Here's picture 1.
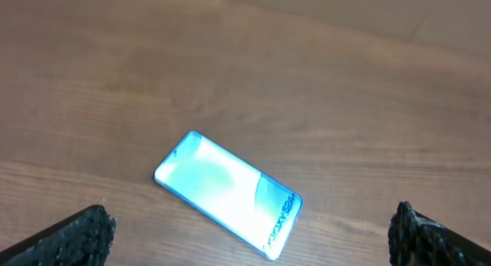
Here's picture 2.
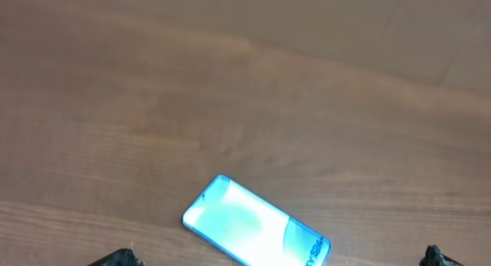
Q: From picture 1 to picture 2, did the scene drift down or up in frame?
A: down
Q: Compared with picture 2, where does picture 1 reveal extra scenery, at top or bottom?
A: bottom
